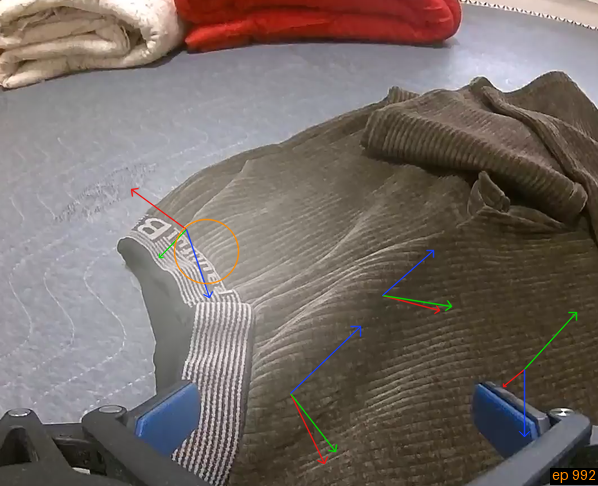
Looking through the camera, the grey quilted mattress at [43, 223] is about 45.5 centimetres away.
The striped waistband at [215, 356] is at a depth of 24.8 centimetres.
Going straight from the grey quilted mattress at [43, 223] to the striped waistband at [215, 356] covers 35.6 centimetres.
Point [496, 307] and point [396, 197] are 14.8 centimetres apart.
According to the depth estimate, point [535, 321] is 28.8 centimetres from the camera.
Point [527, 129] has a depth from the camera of 44.7 centimetres.
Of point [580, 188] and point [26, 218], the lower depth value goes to point [580, 188].
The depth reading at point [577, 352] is 26.4 centimetres.
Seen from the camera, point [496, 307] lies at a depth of 30.0 centimetres.
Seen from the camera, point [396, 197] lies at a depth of 39.5 centimetres.
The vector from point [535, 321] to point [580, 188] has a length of 17.3 centimetres.
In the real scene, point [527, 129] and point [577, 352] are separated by 30.1 centimetres, point to point.
